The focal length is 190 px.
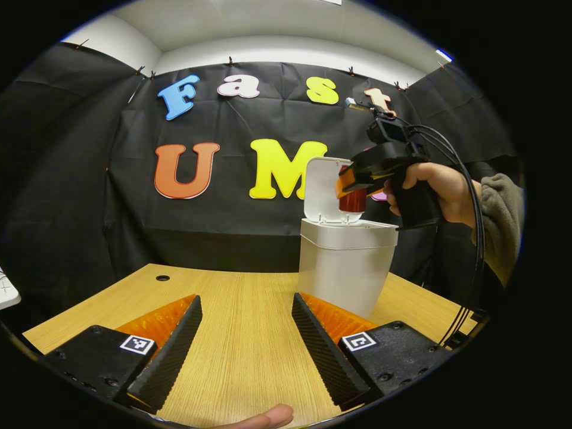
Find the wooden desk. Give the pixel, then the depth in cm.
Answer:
(238, 333), 30.5 cm

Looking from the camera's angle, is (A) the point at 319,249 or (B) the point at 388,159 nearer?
(B) the point at 388,159

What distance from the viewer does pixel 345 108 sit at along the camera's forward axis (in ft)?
2.890

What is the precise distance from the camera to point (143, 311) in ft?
0.954

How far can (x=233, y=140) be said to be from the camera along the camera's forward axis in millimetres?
729

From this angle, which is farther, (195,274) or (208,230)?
(208,230)

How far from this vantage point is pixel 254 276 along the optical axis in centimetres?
64.0

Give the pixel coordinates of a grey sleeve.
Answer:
(500, 220)

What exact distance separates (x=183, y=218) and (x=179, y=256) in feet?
0.574

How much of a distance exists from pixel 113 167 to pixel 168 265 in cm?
57.7

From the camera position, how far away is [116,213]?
56.9 cm

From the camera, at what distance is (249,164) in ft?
2.432

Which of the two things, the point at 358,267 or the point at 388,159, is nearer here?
the point at 388,159

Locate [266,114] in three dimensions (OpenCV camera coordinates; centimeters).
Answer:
(-6.5, -51.8, 76.1)

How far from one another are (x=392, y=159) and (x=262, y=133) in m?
0.680

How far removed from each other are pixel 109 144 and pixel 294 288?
3.475 feet

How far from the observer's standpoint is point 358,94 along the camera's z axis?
864 mm

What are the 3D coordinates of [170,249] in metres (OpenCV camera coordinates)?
(-0.446, 0.157, 0.635)

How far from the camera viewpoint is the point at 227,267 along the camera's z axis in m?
0.687
